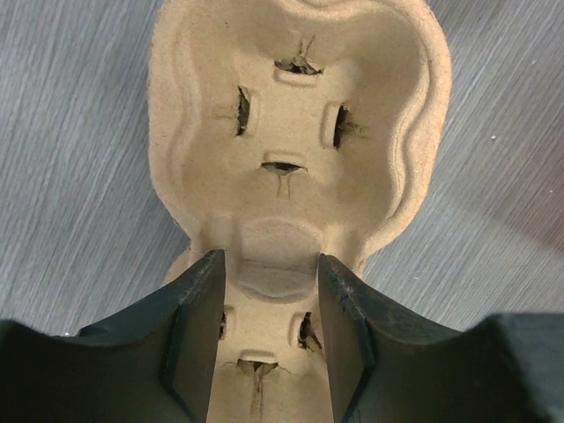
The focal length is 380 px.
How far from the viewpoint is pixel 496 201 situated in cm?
23.4

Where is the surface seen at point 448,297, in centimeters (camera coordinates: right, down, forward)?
(10.9, 5.6, 25.0)

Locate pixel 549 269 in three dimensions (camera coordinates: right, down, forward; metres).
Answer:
(0.175, 0.038, 0.249)

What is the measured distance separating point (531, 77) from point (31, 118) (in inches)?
11.03

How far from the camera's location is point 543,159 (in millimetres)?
228

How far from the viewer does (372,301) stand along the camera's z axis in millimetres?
93

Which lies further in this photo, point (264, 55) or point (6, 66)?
point (6, 66)

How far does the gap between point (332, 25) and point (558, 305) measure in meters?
0.245

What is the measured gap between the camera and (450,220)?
23.6cm

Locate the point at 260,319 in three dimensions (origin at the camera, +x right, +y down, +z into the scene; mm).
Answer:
(-11, 57, 201)

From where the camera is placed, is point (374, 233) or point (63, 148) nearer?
point (374, 233)

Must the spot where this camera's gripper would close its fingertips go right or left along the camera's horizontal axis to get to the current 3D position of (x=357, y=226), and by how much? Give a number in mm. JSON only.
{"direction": "right", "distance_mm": 35}

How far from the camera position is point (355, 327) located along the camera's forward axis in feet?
0.262

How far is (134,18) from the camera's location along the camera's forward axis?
19.6 cm

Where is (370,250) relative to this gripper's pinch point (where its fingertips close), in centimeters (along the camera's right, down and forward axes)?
(3.9, -0.4, -0.1)

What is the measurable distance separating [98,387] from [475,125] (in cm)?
23.0

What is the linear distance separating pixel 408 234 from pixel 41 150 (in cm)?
22.0

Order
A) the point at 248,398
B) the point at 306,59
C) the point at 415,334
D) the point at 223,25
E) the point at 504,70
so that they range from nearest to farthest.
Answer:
the point at 415,334 → the point at 223,25 → the point at 306,59 → the point at 248,398 → the point at 504,70

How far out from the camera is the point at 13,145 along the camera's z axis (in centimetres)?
20.9

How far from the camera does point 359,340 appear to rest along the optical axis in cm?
7.5

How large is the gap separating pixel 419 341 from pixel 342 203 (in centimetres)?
10.4

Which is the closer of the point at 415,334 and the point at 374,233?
the point at 415,334

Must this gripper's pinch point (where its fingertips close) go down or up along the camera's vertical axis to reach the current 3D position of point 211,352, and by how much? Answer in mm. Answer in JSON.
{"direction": "down", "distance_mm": 25}

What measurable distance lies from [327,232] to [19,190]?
0.183m

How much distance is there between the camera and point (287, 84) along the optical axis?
16.7 cm

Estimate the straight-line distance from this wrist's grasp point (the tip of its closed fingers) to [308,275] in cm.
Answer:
1.6

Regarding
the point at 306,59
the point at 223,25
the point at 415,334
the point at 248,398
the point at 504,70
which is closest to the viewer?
the point at 415,334
